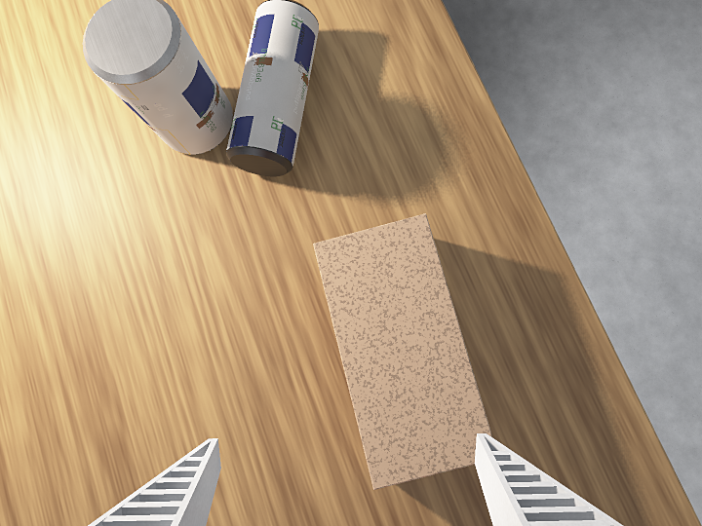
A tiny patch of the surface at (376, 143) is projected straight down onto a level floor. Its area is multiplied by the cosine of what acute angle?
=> 0°
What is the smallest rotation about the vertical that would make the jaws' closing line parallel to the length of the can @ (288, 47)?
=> 80°
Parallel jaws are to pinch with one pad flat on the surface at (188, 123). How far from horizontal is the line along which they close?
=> 0°
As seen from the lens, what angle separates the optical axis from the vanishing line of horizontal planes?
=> 78°
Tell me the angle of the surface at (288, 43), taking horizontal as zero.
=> 26°
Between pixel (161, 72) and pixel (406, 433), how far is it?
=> 28.0 cm
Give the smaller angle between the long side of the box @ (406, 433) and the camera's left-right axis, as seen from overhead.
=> 76°
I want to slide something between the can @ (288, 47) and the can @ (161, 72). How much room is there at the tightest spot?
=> 1.1 cm
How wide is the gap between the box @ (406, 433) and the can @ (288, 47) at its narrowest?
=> 7.4 cm
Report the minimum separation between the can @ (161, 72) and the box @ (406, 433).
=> 13.6 cm
